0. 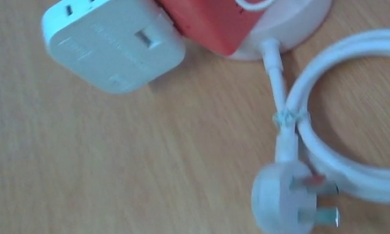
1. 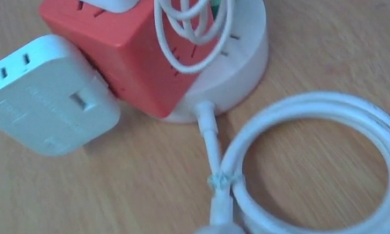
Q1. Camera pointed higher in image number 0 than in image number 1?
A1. no

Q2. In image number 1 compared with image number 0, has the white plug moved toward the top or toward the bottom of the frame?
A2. toward the bottom

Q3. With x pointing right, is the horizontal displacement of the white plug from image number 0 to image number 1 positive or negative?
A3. negative

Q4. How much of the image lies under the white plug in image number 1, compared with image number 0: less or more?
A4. less

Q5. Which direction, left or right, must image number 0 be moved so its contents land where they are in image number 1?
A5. left

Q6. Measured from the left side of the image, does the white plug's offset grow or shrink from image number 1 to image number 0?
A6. grow

